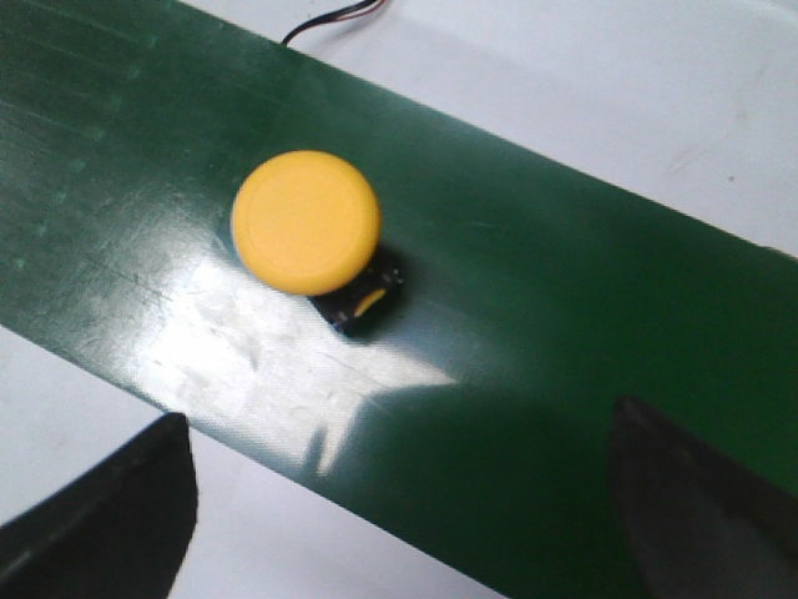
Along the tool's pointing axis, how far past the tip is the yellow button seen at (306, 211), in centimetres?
5.4cm
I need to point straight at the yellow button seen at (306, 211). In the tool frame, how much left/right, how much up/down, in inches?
1.0in left; 1.3in up
